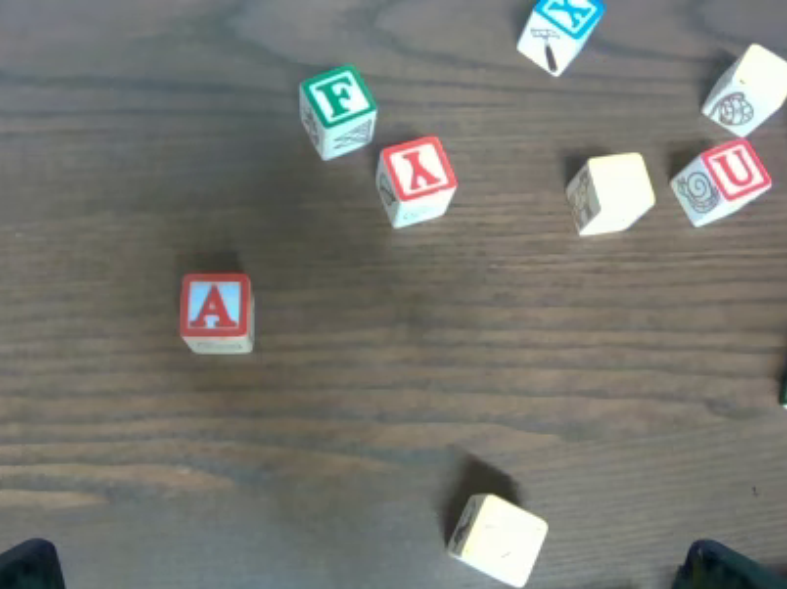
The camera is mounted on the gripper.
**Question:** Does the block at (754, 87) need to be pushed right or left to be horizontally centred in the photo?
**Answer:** Left.

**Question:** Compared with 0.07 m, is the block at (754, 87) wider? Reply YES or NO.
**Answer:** NO.

